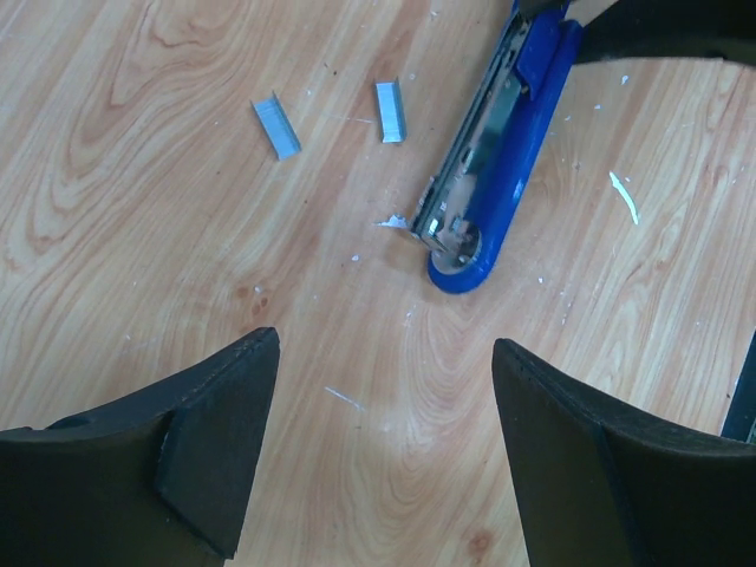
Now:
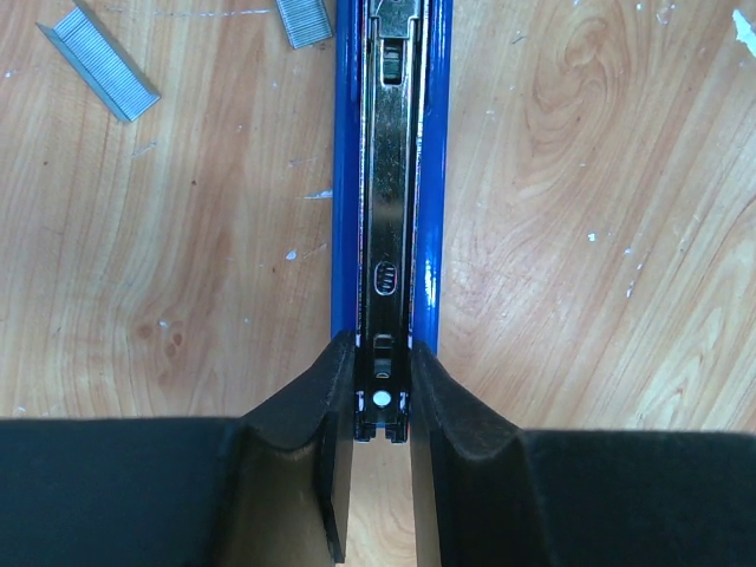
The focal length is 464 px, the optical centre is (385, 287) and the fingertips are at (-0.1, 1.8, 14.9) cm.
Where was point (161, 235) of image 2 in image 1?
[274, 230]
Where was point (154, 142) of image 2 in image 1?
[288, 174]
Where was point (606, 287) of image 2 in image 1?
[549, 316]
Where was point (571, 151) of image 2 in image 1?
[529, 227]
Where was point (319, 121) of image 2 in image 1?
[389, 181]
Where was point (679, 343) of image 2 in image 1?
[597, 363]
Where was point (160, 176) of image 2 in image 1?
[286, 194]
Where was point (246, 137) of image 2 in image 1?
[344, 182]
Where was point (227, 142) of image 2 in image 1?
[332, 182]
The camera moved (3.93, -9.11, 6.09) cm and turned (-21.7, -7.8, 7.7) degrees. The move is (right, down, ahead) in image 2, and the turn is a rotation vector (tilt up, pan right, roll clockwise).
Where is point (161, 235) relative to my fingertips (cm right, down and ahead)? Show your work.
Match in image 1: (274, 230)
Lens distortion: small
With the camera's turn undone = (274, 230) rotated by (21.7, 7.8, -7.7) degrees = (310, 51)
Parallax in y = 51 - 235 = -184 px
Pixels from centre = 51 - 287 = -236 px
Depth = (focal length · move down - pixels from centre · move ahead) / parallax = (464 · (-9.11) - (-236) · 6.09) / (-184) = (-4227.04 - (-1437.24)) / (-184) = -2789.8 / (-184) = 15.2 cm
Right of the camera = (x - centre x) · depth / focal length = (161 - 385) · 15.2 / 464 = -7.3 cm
Down from the camera = (y - centre y) · depth / focal length = (235 - 287) · 15.2 / 464 = -1.7 cm
From the fingertips = (right, down, depth) - fingertips = (-7.3, -1.7, 15.2) - (-0.1, 1.8, 14.9) = (-7.2, -3.5, 0.3) cm
Between the fingers? no
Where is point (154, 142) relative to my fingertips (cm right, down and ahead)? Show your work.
Match in image 1: (288, 174)
Lens distortion: small
With the camera's turn undone = (288, 174) rotated by (21.7, 7.8, -7.7) degrees = (312, -23)
Parallax in y = -23 - 142 = -165 px
Pixels from centre = -23 - 287 = -310 px
Depth = (focal length · move down - pixels from centre · move ahead) / parallax = (464 · (-9.11) - (-310) · 6.09) / (-165) = (-4227.04 - (-1887.9)) / (-165) = -2339.14 / (-165) = 14.2 cm
Right of the camera = (x - centre x) · depth / focal length = (154 - 385) · 14.2 / 464 = -7.1 cm
Down from the camera = (y - centre y) · depth / focal length = (142 - 287) · 14.2 / 464 = -4.4 cm
From the fingertips = (right, down, depth) - fingertips = (-7.1, -4.4, 14.2) - (-0.1, 1.8, 14.9) = (-7.0, -6.2, -0.7) cm
Between the fingers? no
